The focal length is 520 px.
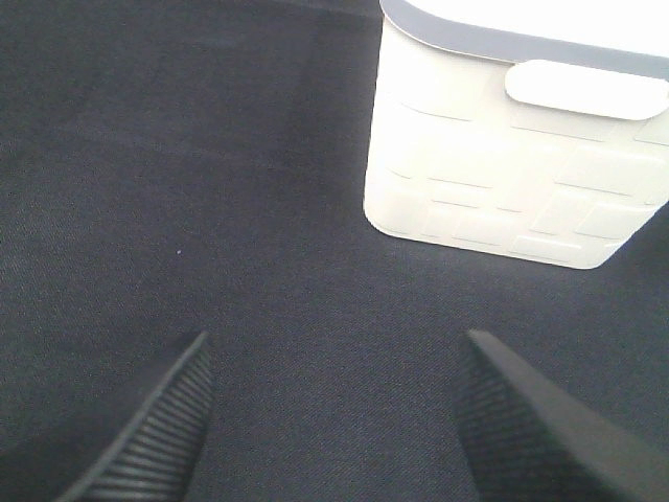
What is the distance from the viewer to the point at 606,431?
8.3 cm

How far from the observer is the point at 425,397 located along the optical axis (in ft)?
1.22

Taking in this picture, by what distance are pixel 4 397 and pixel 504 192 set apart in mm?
366

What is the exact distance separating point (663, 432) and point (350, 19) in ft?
1.81

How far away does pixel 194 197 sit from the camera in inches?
18.28

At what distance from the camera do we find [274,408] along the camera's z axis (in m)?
0.36

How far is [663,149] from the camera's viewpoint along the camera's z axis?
0.32 metres

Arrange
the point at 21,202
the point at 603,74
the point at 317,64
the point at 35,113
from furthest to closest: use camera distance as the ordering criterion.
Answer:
the point at 317,64 → the point at 35,113 → the point at 21,202 → the point at 603,74

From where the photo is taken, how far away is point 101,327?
38.0 centimetres

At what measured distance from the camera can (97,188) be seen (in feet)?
1.51

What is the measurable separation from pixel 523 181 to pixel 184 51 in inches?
16.34

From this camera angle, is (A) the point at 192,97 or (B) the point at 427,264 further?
(A) the point at 192,97

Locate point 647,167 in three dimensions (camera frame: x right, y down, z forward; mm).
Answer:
(199, -41, 336)

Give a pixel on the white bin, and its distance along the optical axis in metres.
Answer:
(491, 157), 0.350 metres

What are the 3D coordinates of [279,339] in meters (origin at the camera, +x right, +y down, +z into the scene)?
(-0.041, 0.079, 0.388)

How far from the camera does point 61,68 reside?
55.7cm

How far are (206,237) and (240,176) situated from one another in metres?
0.08

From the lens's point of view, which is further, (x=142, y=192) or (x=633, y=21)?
(x=142, y=192)
